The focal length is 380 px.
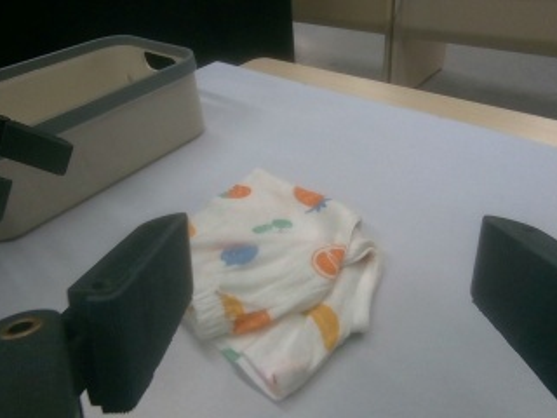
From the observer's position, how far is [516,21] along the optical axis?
1.311m

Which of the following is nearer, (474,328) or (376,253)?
(474,328)

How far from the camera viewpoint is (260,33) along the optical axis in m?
1.312

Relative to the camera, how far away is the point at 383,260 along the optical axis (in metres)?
0.273

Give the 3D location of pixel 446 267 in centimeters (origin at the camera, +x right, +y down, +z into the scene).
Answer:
(11.8, 4.1, 26.0)

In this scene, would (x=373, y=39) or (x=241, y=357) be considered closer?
(x=241, y=357)

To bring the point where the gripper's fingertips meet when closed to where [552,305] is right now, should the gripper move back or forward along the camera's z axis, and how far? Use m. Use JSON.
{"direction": "back", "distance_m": 0.043}

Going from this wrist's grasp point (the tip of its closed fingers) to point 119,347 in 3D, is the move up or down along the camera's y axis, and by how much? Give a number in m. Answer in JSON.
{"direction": "down", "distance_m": 0.017}

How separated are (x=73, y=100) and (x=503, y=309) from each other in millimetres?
550

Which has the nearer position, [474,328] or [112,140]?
[474,328]

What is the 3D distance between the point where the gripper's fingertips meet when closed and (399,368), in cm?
14.1

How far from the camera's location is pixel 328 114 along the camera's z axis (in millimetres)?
458

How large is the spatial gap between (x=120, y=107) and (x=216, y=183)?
113 millimetres

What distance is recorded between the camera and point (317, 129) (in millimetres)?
431

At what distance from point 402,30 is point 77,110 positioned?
159.7 cm

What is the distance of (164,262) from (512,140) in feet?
1.311

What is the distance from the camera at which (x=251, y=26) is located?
127.4 cm

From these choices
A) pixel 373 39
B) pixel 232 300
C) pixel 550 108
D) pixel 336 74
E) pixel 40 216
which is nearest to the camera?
pixel 232 300

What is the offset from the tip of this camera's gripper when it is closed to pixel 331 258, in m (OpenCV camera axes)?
(0.021, 0.026, 0.137)

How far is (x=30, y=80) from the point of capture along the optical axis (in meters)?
0.460

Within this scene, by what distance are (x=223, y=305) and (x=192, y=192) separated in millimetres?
164

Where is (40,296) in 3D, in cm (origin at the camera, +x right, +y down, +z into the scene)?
(-17.6, 6.5, 28.8)

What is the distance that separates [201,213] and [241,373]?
0.142 metres

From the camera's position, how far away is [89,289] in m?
0.064

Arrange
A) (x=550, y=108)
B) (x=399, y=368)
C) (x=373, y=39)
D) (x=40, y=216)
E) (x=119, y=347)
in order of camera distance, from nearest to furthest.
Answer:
(x=119, y=347)
(x=399, y=368)
(x=40, y=216)
(x=550, y=108)
(x=373, y=39)

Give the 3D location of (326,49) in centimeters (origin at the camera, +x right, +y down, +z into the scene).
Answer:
(32.4, -107.1, 252.5)

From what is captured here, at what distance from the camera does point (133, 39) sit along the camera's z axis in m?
0.492
